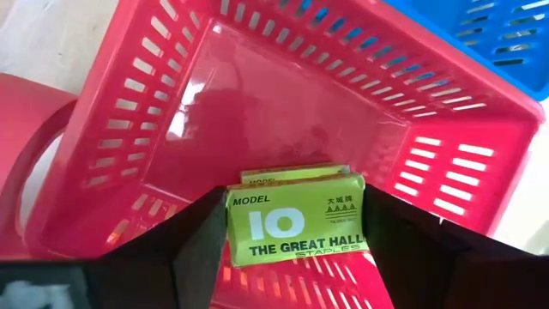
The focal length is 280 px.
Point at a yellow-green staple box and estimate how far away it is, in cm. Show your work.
Position in the image: (296, 217)
Edges: (293, 180), (301, 256)
Size in pixels = √((301 − 293)² + (256 − 180)²) = 76 px
Physical size ≈ 2.9 cm
Depth = focal length × physical size / size in pixels = 280 × 2.9 / 76 = 10.7 cm
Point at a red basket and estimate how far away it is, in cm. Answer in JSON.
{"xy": [241, 85], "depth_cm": 13.7}
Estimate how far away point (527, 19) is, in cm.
12.6
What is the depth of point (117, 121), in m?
0.092
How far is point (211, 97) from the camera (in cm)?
13.5
